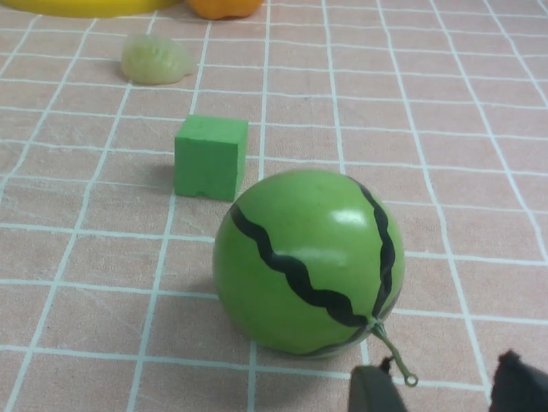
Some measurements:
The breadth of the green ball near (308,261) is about 7.6 centimeters.
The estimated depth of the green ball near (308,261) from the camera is 22.8 centimeters.
